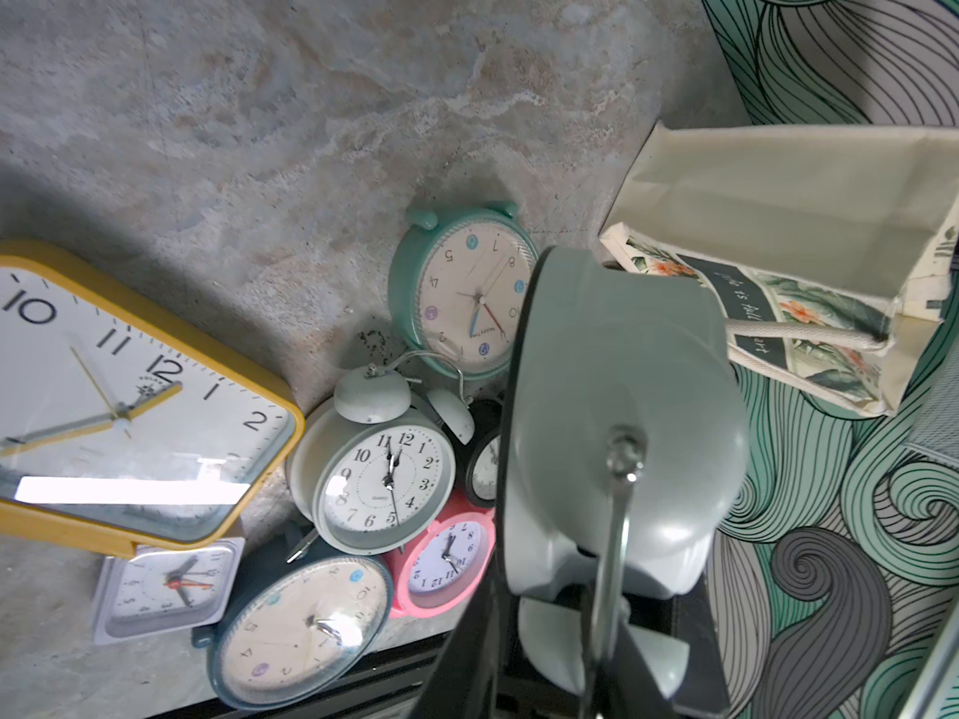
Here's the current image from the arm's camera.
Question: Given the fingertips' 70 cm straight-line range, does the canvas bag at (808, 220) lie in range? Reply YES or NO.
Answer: YES

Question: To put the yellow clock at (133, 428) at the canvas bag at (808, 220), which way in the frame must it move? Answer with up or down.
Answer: up

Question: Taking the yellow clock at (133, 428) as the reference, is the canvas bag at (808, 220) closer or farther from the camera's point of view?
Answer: farther

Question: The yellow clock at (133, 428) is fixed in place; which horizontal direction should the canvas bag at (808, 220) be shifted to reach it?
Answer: left

